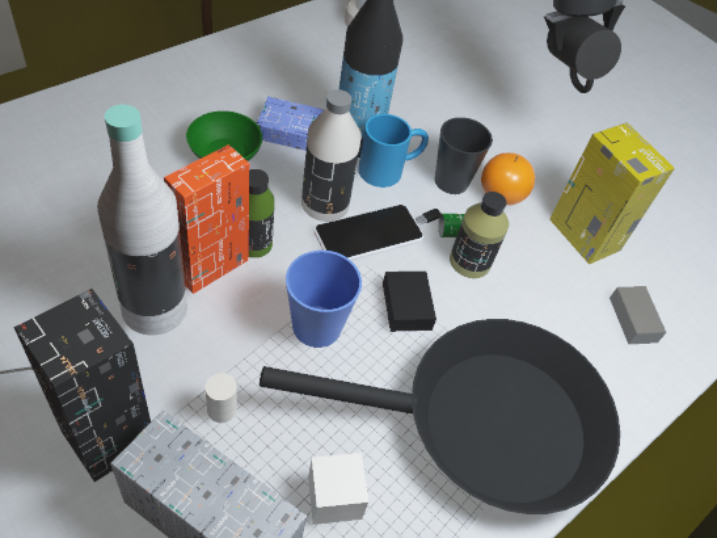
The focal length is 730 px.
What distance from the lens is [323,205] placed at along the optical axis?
977mm

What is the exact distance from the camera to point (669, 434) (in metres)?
1.859

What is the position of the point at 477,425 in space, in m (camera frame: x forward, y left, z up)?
(0.836, -0.138, -0.181)

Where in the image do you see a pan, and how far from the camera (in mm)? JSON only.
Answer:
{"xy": [500, 413], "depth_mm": 849}

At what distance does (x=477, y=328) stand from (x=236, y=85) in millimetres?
561

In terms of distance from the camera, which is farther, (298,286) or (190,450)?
(298,286)

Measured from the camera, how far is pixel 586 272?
1007 mm

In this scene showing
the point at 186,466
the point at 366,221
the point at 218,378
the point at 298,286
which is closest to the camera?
the point at 186,466

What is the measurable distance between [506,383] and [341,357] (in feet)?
0.664

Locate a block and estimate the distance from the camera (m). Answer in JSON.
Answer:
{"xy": [637, 315], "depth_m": 0.936}

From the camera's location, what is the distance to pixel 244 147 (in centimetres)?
106.2

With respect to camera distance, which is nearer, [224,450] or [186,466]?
[186,466]

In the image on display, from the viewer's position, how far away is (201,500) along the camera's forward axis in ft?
2.129

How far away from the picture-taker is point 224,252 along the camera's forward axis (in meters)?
0.891

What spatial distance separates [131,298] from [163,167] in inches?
11.09

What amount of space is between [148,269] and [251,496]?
0.260 metres

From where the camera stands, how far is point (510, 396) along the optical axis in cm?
86.5

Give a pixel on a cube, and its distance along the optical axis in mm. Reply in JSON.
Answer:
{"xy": [337, 488], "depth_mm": 722}

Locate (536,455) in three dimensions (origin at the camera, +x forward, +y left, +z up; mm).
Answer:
(822, -203, -213)

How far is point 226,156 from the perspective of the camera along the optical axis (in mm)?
808

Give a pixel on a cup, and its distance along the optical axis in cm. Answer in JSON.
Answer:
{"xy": [321, 290], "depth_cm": 89.0}
